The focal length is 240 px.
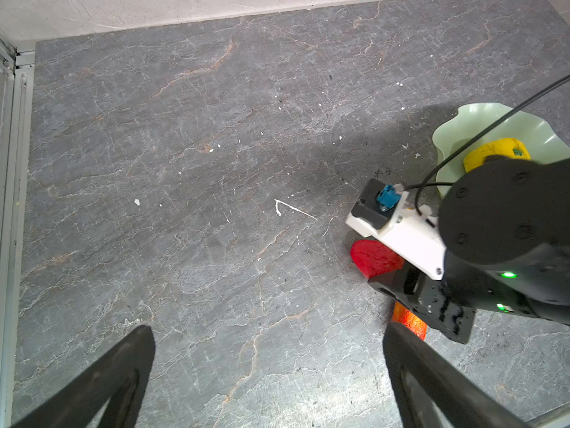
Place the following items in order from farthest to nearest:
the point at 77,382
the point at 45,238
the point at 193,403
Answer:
the point at 45,238, the point at 193,403, the point at 77,382

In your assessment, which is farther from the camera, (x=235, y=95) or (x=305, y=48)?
(x=305, y=48)

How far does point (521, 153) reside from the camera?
363 millimetres

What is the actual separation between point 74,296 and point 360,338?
1.232 feet

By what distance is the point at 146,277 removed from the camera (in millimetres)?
312

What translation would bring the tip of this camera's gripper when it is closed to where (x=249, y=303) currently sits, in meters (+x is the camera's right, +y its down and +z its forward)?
(-0.041, 0.063, 0.225)

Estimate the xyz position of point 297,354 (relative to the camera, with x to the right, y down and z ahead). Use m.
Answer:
(0.015, 0.165, 0.311)

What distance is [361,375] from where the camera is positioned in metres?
0.315

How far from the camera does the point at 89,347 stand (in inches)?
11.17

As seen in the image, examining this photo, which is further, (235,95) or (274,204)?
(235,95)

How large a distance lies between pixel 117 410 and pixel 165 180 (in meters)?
0.320

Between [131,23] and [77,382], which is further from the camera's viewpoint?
[131,23]

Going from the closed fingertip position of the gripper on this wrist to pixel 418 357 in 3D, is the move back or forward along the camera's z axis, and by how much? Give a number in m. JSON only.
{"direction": "back", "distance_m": 0.017}

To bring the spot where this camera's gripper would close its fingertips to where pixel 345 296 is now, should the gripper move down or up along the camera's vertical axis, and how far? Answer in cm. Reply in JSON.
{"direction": "down", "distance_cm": 5.7}

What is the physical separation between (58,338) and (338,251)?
1.230ft

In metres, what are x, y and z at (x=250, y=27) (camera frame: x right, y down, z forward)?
(-0.068, -0.344, 0.458)

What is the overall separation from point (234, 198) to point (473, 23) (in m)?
0.635

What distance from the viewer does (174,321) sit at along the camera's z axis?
11.94 inches

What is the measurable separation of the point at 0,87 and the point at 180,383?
532 mm

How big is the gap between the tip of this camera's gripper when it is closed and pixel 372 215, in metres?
0.167

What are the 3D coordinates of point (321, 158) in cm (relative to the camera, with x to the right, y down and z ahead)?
(5.8, -8.6, 39.5)

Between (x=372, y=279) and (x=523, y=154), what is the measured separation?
0.937 ft

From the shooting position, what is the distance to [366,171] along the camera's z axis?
399 mm

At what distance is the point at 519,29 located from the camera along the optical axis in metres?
0.547

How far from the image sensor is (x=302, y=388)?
30.2cm

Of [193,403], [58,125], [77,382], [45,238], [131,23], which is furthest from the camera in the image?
[131,23]

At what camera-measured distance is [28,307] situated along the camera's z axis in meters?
0.286
